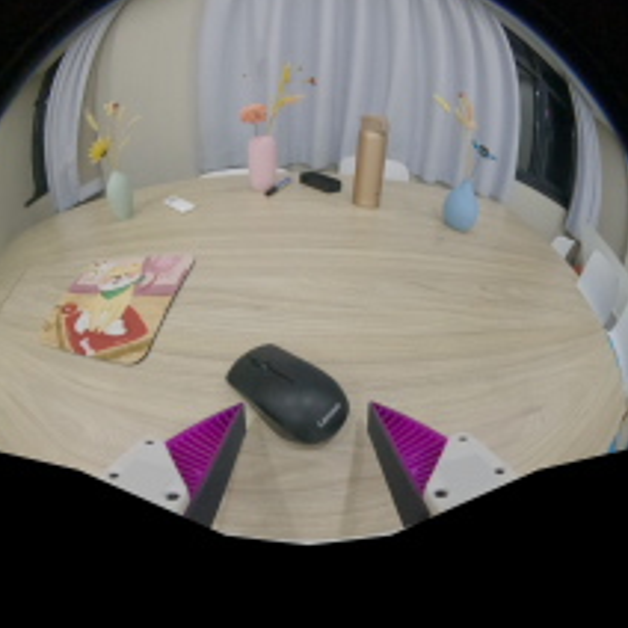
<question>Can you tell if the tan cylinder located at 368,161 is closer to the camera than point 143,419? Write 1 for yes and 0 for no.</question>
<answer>0</answer>
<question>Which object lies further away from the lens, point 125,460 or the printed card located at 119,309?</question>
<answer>The printed card located at 119,309 is deeper.</answer>
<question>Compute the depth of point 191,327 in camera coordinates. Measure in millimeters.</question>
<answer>Looks like 266 millimeters.</answer>
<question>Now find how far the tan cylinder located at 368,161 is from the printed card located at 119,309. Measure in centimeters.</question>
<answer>Close to 52.6 centimeters.</answer>
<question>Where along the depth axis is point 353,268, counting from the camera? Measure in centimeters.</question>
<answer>Estimated at 36.3 centimeters.</answer>
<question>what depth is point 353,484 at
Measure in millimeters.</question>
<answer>That's 163 millimeters.</answer>
